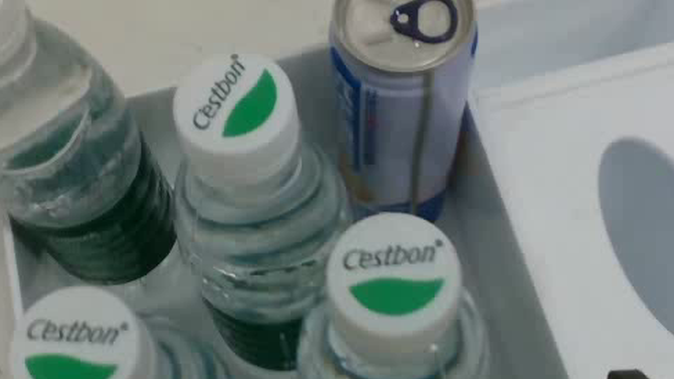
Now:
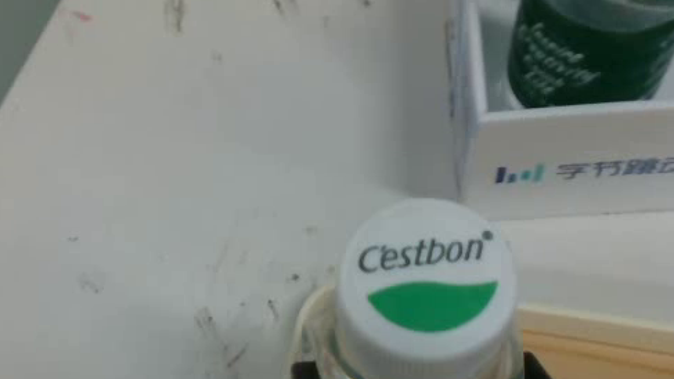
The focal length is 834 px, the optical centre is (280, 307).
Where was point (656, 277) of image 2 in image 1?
out of view
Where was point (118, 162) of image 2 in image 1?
out of view
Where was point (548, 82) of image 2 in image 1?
out of view
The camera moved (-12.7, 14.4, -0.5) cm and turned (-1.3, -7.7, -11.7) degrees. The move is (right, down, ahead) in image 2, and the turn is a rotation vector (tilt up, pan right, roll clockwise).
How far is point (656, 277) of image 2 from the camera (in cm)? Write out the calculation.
In image 1: out of view, so can't triangulate
Depth ≈ 33.5 cm
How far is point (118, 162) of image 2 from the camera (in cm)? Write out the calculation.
In image 1: out of view, so can't triangulate
Depth ≈ 39.5 cm
